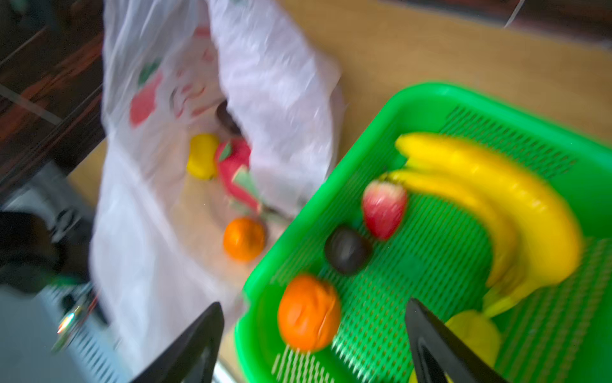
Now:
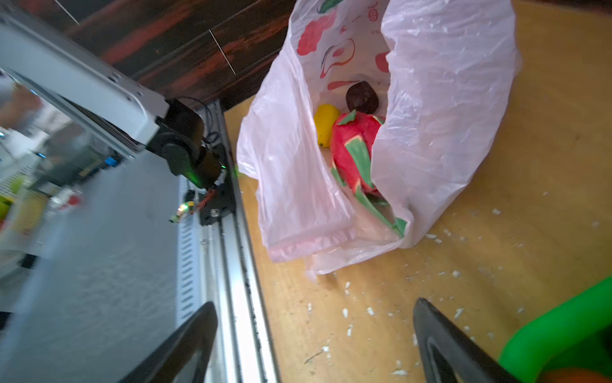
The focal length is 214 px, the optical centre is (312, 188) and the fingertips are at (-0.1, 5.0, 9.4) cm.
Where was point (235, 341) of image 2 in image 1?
out of view
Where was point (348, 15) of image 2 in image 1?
[180, 61]
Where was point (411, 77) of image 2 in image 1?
[253, 121]
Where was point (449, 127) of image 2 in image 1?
[298, 145]
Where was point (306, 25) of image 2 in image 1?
[129, 103]
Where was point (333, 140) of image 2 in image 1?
[221, 174]
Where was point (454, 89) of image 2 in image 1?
[289, 121]
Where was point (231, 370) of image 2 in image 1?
out of view
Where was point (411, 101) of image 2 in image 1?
[260, 138]
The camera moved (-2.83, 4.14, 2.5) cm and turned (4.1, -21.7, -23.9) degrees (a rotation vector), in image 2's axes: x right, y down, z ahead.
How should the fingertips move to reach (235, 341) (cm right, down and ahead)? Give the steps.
Same point in image 1: out of view, so can't triangulate
Depth ≈ 27.6 cm
Right of the camera ≈ -10.0 cm
Down from the camera ≈ 18.5 cm
From the fingertips = (right, down, depth) − fingertips = (-10.0, 18.5, 27.6) − (-0.1, 5.0, 9.4) = (-9.9, 13.5, 18.2) cm
Between the fingers? no
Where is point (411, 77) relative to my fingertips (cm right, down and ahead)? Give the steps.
Same point in image 1: (253, 121)
Lens distortion: small
Without the rotation = (253, 121) rotated by (-4.1, 21.7, 23.9) degrees = (362, 137)
Parallax in y = 137 − 77 = 60 px
Pixels from centre = 137 − 188 = -51 px
Depth = (focal length × move down − pixels from centre × move ahead) ÷ parallax = (214 × 4.14 − (-51) × 2.5) ÷ 60 = (885.96 − (-127.5)) ÷ 60 = 1013.46 ÷ 60 = 16.9 cm
Right of the camera ≈ 7.8 cm
Down from the camera ≈ -8.2 cm
From the fingertips = (right, down, depth) − fingertips = (7.8, -8.2, 16.9) − (-0.1, 5.0, 9.4) = (7.9, -13.2, 7.5) cm
Between the fingers? no
